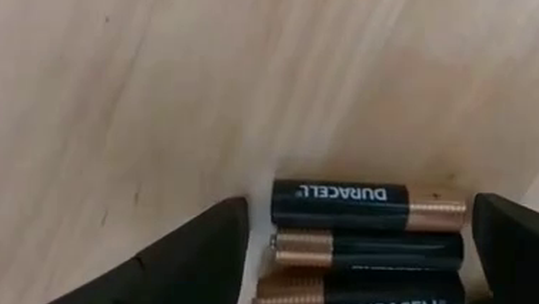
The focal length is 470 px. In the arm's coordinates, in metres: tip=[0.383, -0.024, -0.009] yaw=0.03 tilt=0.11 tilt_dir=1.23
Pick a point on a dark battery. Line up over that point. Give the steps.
Dark battery: at (312, 203)
Spot straight below the gripper: (356, 211)
Gap right in the image ≈ -0.011 m
Gap up in the image ≈ 0.006 m
Image right, in the arm's axes = (cos(yaw), sin(yaw)) = (cos(0.03), sin(0.03)) = (1.000, 0.030)
Image up, in the arm's axes = (-sin(yaw), cos(yaw)) = (-0.030, 1.000)
Move = gap right · image right + gap up · image up = -0.011 · (1.000, 0.030) + 0.006 · (-0.030, 1.000) = (-0.011, 0.006) m
Goal = tip + move = (0.383, -0.024) + (-0.011, 0.006) = (0.372, -0.018) m
Length of the move = √((-0.011)² + 0.006²) = 0.013 m
Lined up before the move (within 0.02 m)? 0.013 < 0.02, so yes
